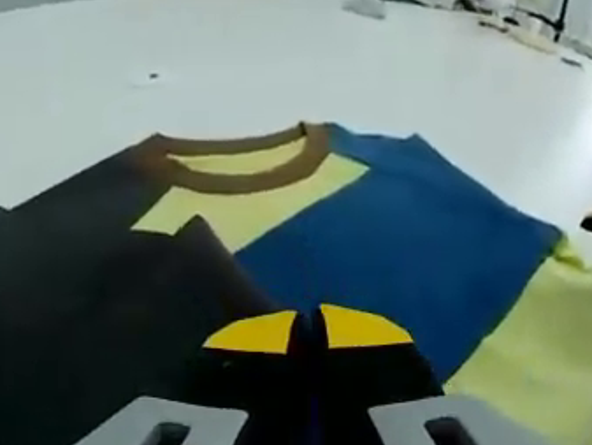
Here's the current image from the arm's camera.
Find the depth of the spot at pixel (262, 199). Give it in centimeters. 22.3 centimeters
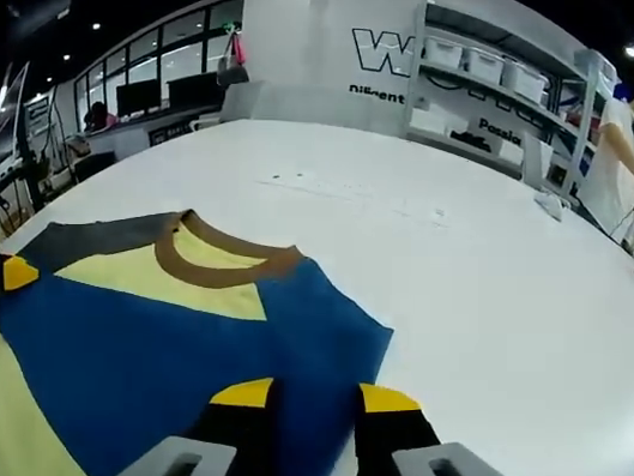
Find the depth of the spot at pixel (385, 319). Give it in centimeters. 15.5 centimeters
